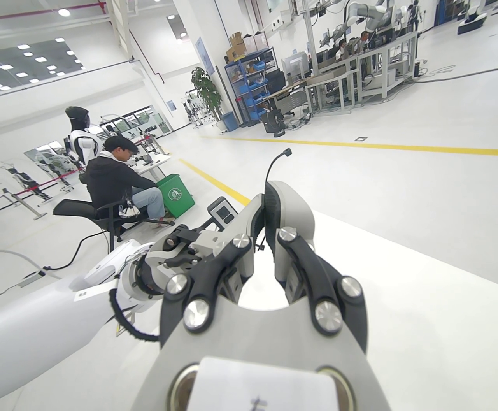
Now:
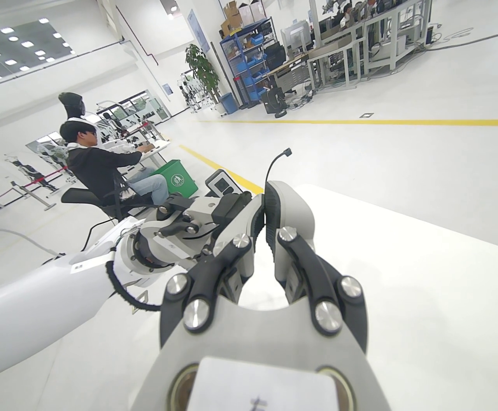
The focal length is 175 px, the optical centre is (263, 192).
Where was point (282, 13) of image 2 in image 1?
[283, 44]
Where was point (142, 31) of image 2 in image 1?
[151, 52]
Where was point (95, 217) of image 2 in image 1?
[87, 229]
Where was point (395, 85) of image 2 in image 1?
[387, 112]
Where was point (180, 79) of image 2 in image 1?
[184, 97]
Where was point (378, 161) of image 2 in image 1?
[372, 183]
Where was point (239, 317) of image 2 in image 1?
on the gripper
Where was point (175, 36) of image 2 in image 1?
[182, 58]
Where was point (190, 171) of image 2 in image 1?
[188, 185]
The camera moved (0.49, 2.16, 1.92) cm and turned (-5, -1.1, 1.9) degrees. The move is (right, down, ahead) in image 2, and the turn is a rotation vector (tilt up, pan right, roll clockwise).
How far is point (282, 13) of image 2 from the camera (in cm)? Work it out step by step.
Same point in image 1: (283, 44)
Lens distortion: small
With the camera's turn undone = (283, 44) rotated by (5, 1.1, -1.9) degrees = (283, 15)
Parallax in y = 15 − 13 = 2 px, too small to triangulate
Depth ≈ 413.6 cm
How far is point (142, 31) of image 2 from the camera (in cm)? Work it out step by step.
Same point in image 1: (151, 52)
Lens distortion: small
With the camera's turn undone = (151, 52) rotated by (5, 1.1, -1.9) degrees = (142, 31)
Parallax in x = 142 − 142 = 0 px, too small to triangulate
Depth ≈ 520.9 cm
